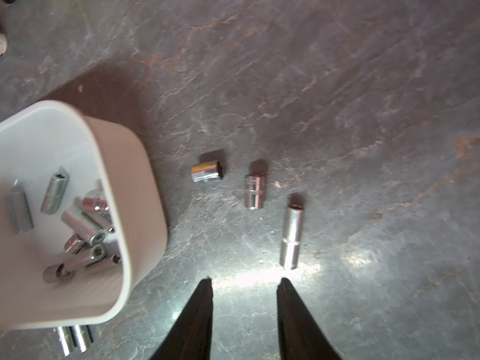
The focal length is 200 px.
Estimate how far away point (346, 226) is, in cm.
16.2
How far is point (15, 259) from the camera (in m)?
0.256
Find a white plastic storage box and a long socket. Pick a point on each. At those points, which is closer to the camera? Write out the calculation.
White plastic storage box: at (48, 138), depth ≈ 19.7 cm
Long socket: at (294, 215), depth ≈ 15.9 cm
Compare the depths: 15.9 < 19.7
Closer: long socket
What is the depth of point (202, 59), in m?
0.181
